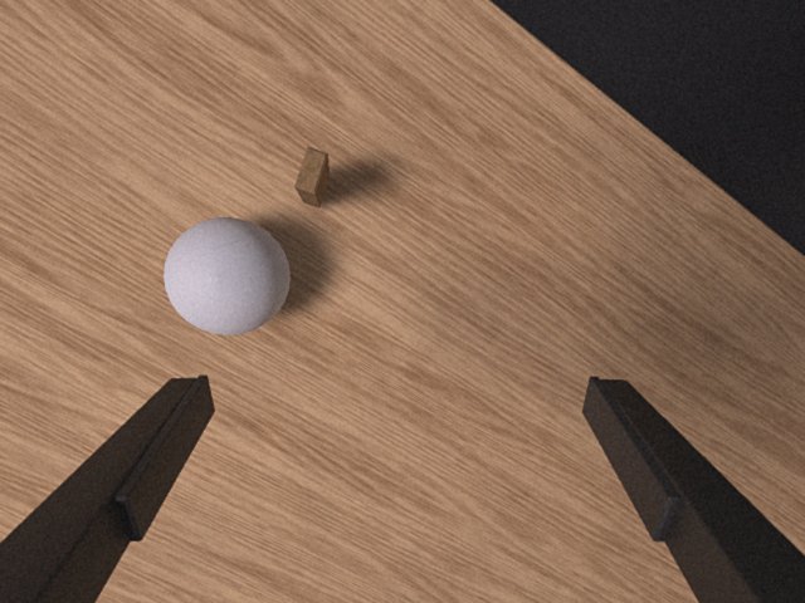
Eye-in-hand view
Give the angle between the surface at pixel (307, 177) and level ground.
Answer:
1°.
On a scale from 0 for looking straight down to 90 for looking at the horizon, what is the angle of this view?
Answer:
10°.
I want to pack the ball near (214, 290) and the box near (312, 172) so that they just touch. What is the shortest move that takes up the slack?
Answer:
21mm.
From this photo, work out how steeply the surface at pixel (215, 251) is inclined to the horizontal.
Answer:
24°.
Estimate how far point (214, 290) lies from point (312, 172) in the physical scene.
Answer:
58mm.
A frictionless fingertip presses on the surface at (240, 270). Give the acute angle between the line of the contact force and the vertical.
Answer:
23°.
